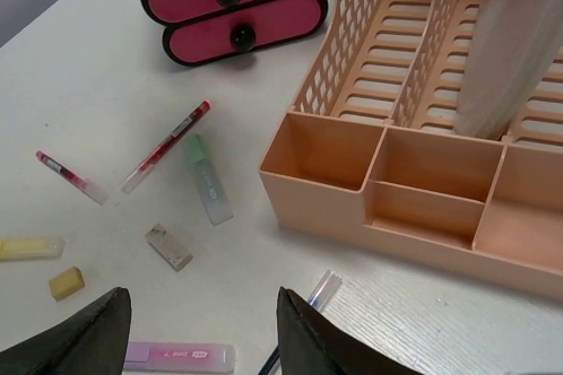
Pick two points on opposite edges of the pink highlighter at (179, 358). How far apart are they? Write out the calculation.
Real size ≈ 2.3 cm
Edges: (179, 344), (179, 371)
Apparent size = 371 − 344 = 27 px
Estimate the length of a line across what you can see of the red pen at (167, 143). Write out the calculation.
Real size ≈ 14.3 cm
Edges: (123, 191), (206, 102)
Apparent size = √((206 − 123)² + (191 − 102)²) = 122 px
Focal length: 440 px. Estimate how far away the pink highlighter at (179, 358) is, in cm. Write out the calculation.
Distance from the camera = focal length × real size ÷ apparent size = 440 × 2.3 ÷ 27 = 37.5 cm
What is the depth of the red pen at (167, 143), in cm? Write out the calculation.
Distance from the camera = focal length × real size ÷ apparent size = 440 × 14.3 ÷ 122 = 51.6 cm
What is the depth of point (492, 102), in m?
0.305
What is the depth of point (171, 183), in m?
0.486
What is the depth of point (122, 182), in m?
0.509
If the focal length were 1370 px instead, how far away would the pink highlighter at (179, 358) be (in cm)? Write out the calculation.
Distance from the camera = focal length × real size ÷ apparent size = 1370 × 2.3 ÷ 27 = 116.7 cm
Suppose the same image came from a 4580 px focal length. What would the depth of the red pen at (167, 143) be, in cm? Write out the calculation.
Distance from the camera = focal length × real size ÷ apparent size = 4580 × 14.3 ÷ 122 = 536.8 cm
